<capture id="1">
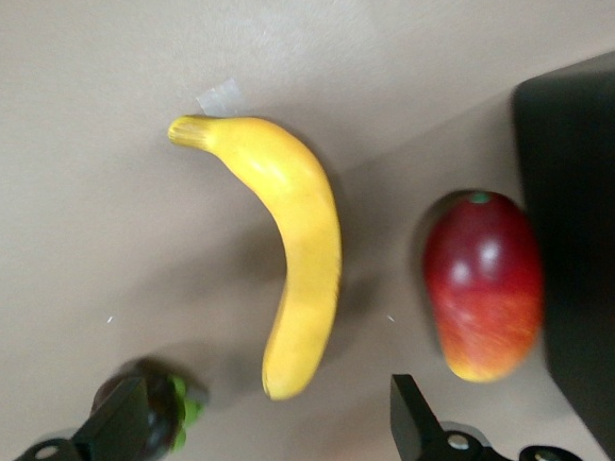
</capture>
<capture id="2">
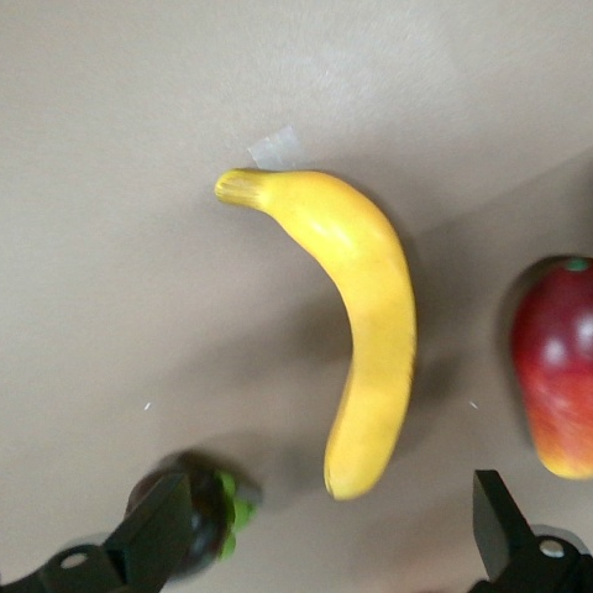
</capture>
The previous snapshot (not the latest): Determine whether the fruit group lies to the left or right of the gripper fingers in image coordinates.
Right.
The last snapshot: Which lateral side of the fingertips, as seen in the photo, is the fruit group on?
Right.
